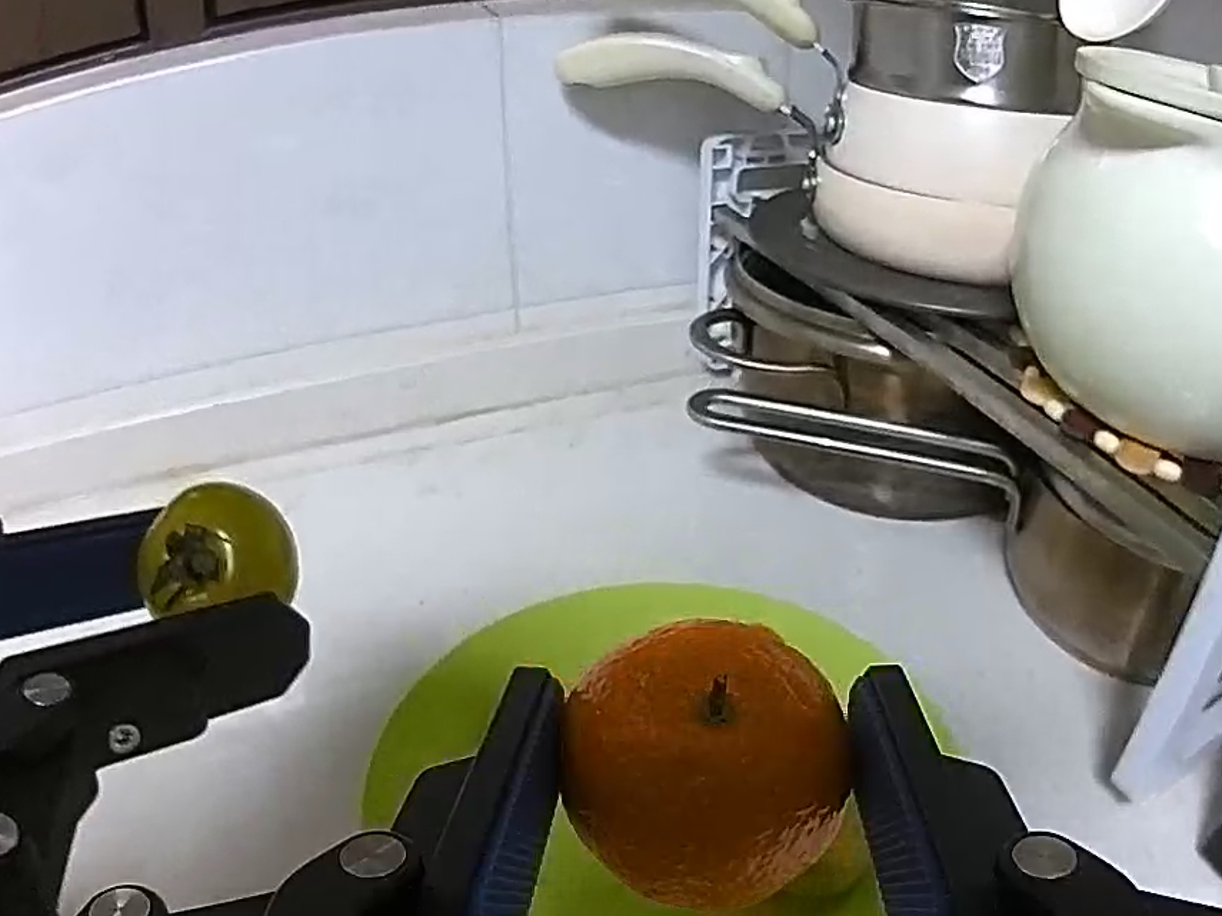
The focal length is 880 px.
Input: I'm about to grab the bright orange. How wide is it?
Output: 3.6 cm
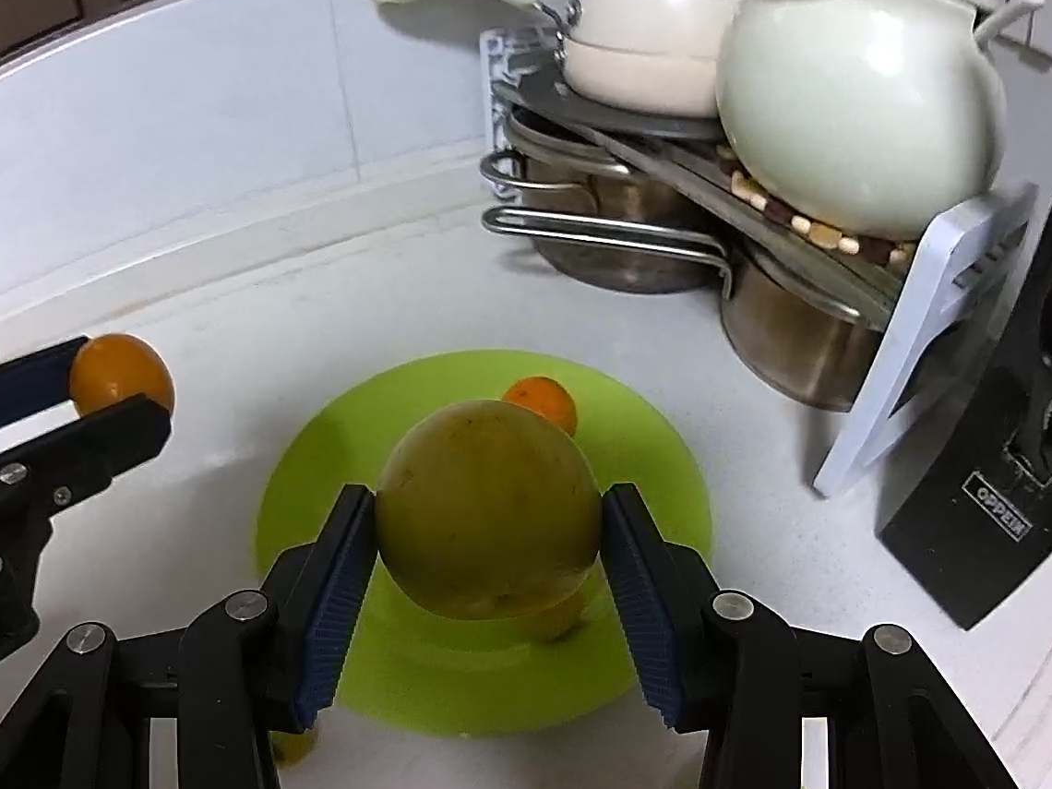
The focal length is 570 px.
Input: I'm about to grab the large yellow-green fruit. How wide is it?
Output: 4.5 cm
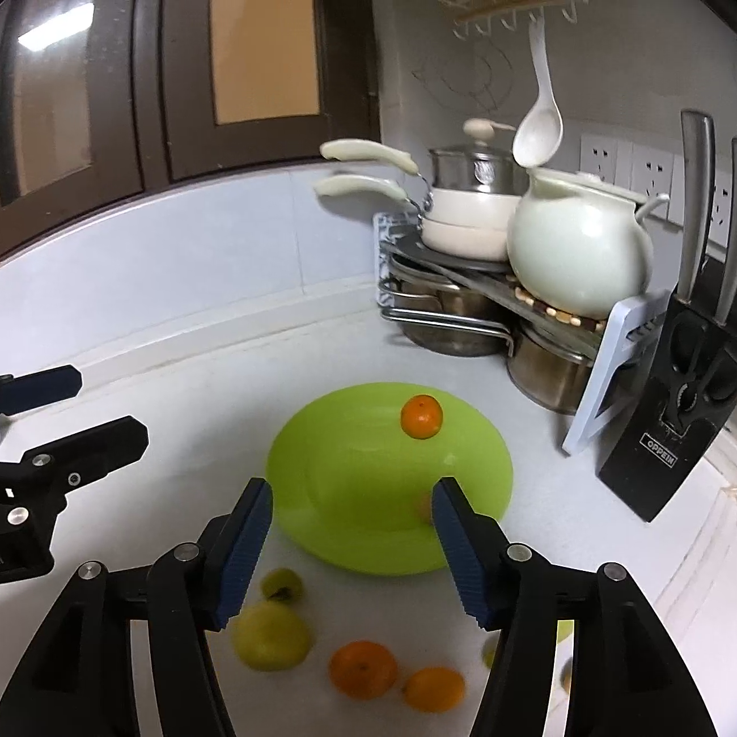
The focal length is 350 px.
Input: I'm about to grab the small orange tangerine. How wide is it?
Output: 4.2 cm
